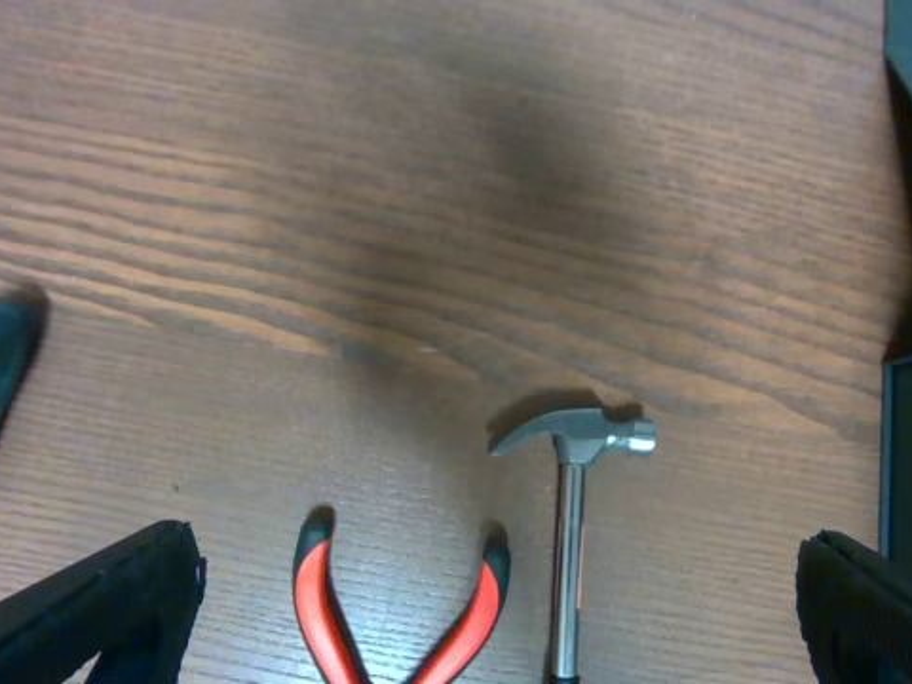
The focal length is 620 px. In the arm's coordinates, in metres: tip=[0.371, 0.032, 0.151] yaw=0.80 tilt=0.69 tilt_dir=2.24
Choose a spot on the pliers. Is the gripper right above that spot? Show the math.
Pliers: pixel (318, 610)
Spot straight below the gripper: (455, 512)
Gap right in the picture ≈ -0.050 m
Gap up in the picture ≈ -0.035 m
Picture right, in the arm's axes = (cos(yaw), sin(yaw)) = (cos(0.80), sin(0.80)) = (0.697, 0.717)
Picture up, in the arm's axes = (-sin(yaw), cos(yaw)) = (-0.717, 0.697)
Move = gap right * picture right + gap up * picture up = -0.050 * (0.697, 0.717) + (-0.035) * (-0.717, 0.697) = (-0.010, -0.060) m
Target = tip + move = (0.371, 0.032) + (-0.010, -0.060) = (0.361, -0.028) m
Length of the move = sqrt((-0.010)^2 + (-0.060)^2) = 0.061 m
Lined up (within 0.02 m)? 0.061 >= 0.02, so no
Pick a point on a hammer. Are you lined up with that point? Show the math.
Hammer: pixel (588, 436)
Spot straight below the gripper: (455, 512)
Gap right in the picture ≈ 0.052 m
Gap up in the picture ≈ 0.031 m
Picture right, in the arm's axes = (cos(yaw), sin(yaw)) = (cos(0.80), sin(0.80)) = (0.697, 0.717)
Picture up, in the arm's axes = (-sin(yaw), cos(yaw)) = (-0.717, 0.697)
Move = gap right * picture right + gap up * picture up = 0.052 * (0.697, 0.717) + 0.031 * (-0.717, 0.697) = (0.014, 0.059) m
Target = tip + move = (0.371, 0.032) + (0.014, 0.059) = (0.385, 0.091) m
Length of the move = sqrt(0.014^2 + 0.059^2) = 0.061 m
Lined up (within 0.02 m)? 0.061 >= 0.02, so no
